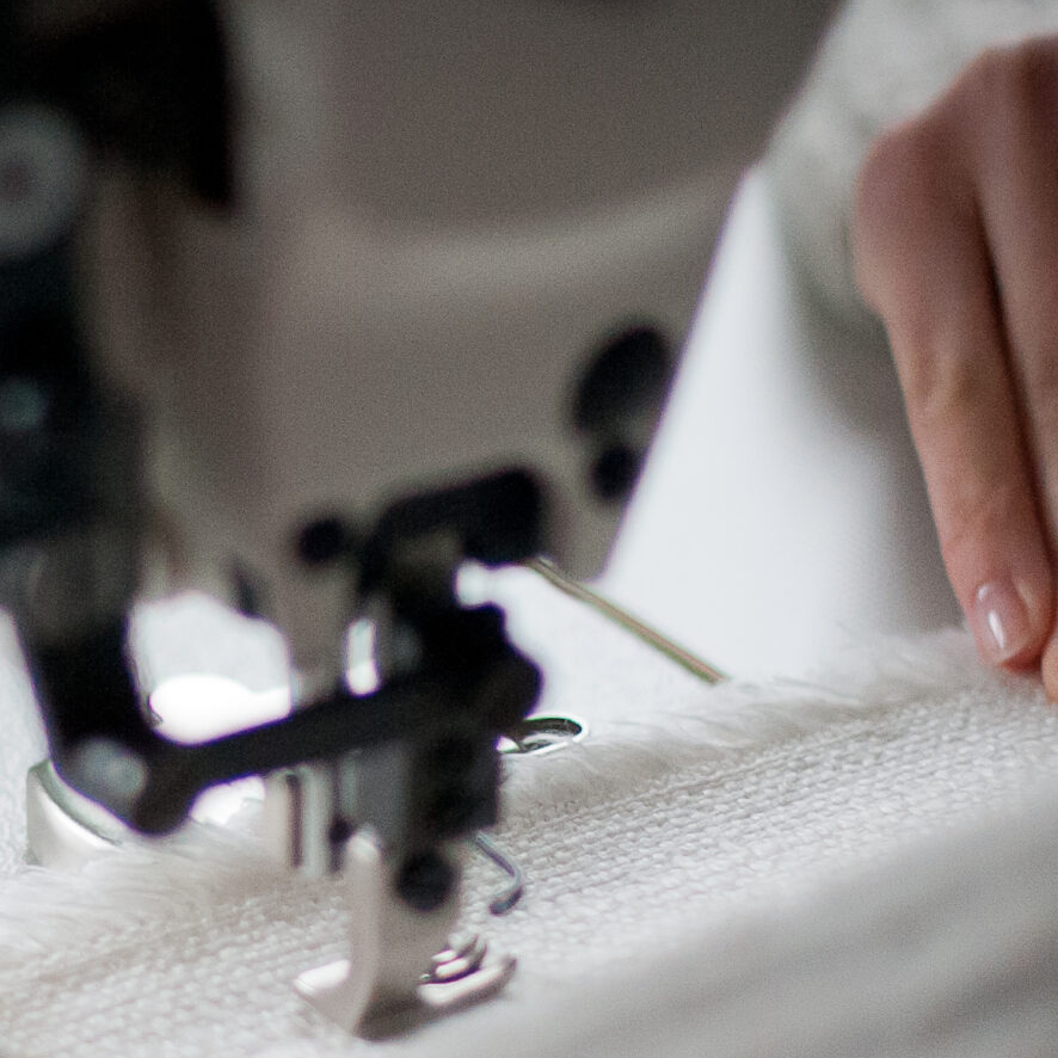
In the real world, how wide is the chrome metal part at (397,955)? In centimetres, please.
1.8cm

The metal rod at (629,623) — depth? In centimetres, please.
54.5cm

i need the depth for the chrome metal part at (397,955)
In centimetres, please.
44.6cm

